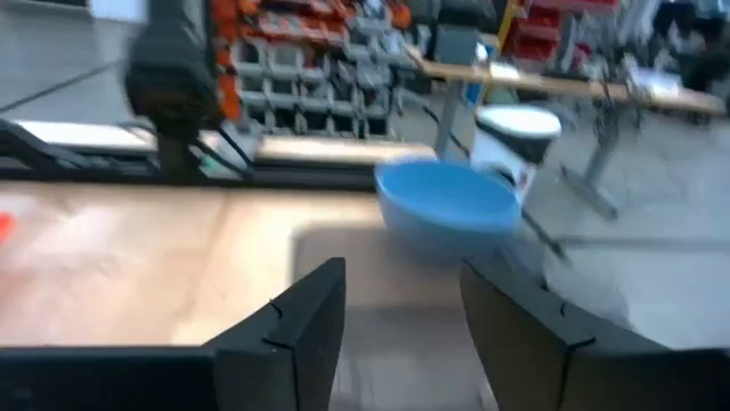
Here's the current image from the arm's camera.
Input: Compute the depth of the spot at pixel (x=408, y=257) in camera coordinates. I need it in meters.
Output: I'd say 0.34 m.
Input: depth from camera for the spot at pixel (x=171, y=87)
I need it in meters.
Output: I'd say 0.38 m.
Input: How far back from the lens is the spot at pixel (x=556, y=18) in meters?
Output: The camera is 4.00 m from the spot at pixel (x=556, y=18).
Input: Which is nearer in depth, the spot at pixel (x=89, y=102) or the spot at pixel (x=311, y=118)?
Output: The spot at pixel (x=311, y=118), I think.
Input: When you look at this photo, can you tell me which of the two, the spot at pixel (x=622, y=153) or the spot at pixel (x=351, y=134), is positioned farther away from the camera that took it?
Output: The spot at pixel (x=622, y=153), I'd say.
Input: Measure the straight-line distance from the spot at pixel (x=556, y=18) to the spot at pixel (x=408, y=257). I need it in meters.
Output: Roughly 4.69 m in a straight line.
